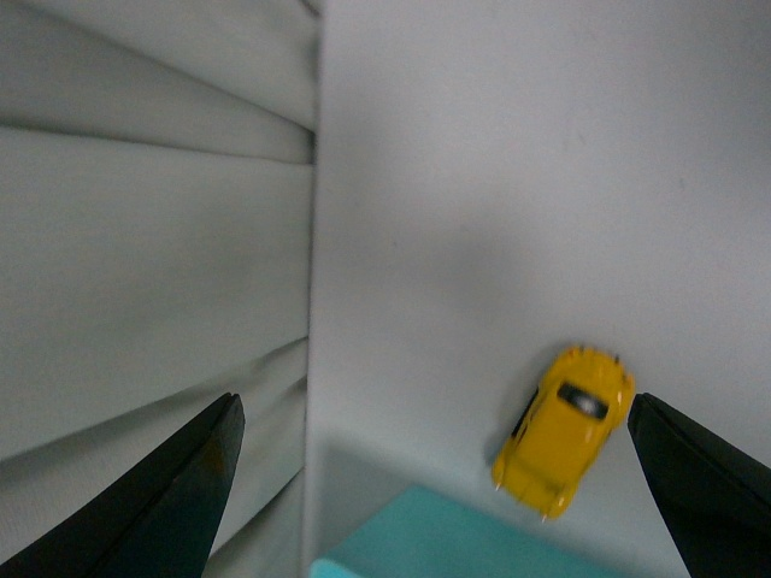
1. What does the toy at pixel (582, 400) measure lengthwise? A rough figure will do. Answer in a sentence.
Lengthwise, the toy at pixel (582, 400) comes in at around 95 millimeters.
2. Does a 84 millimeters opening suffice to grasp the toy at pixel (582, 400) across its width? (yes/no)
yes
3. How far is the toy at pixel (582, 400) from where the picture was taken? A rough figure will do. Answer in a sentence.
The z-distance from the camera to the toy at pixel (582, 400) is 243 millimeters.
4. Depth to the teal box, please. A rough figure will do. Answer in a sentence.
The distance from the camera to the teal box is 294 millimeters.
